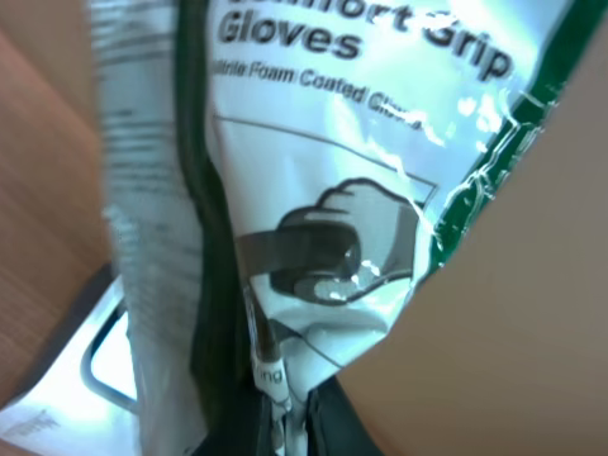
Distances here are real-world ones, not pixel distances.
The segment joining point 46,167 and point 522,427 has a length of 54.4 centimetres.
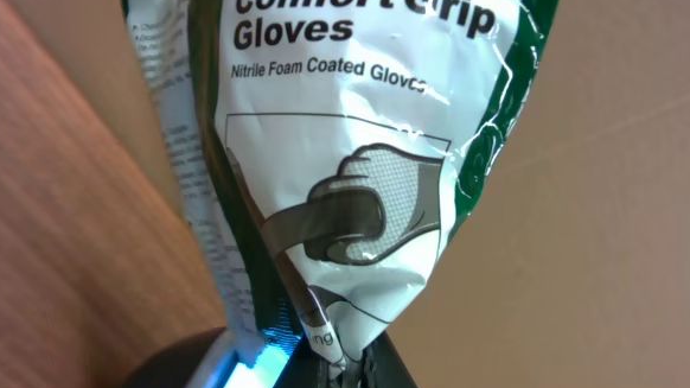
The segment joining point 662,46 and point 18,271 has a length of 34.1 centimetres.
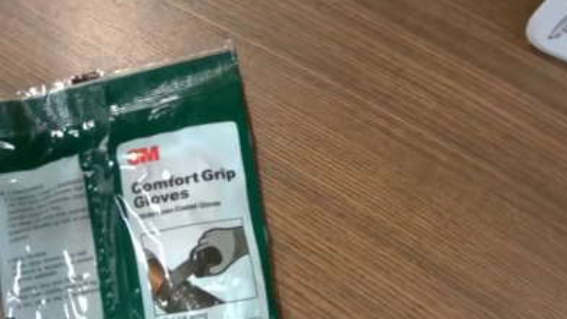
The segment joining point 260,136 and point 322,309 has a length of 9.1 centimetres.
